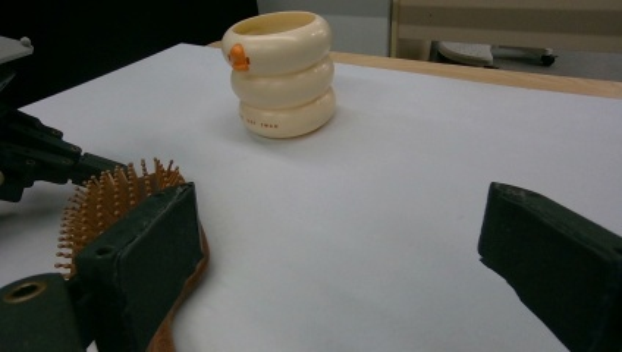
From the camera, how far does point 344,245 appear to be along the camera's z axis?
0.211 metres

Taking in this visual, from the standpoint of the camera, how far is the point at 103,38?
888 millimetres

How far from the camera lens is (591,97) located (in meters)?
0.317

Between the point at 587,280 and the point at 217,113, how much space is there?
0.371 metres

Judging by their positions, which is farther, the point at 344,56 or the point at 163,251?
the point at 344,56

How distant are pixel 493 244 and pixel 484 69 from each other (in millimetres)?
421

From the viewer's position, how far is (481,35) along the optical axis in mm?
1252

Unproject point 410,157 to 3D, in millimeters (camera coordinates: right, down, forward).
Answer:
(86, -16, 276)

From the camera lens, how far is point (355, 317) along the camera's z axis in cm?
17.2

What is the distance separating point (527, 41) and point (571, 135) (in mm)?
1173

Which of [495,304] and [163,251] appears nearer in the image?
[163,251]

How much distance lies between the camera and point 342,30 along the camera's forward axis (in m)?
1.531

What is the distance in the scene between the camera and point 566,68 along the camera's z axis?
5.476 feet

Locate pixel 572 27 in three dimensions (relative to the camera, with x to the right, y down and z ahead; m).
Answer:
(0.898, -0.509, 1.085)

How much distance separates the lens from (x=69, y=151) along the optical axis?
0.261 meters

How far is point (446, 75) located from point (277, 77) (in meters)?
0.261

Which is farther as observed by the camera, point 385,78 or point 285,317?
point 385,78
